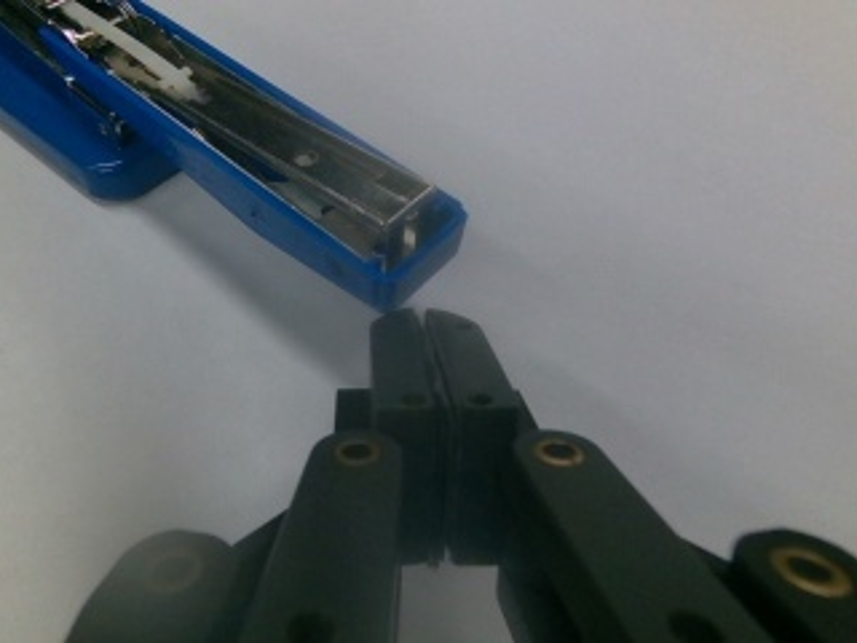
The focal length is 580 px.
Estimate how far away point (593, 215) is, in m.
0.15
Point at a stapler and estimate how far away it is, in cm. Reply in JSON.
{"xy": [245, 148], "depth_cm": 11.7}
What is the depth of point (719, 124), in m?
0.17
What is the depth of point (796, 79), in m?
0.19
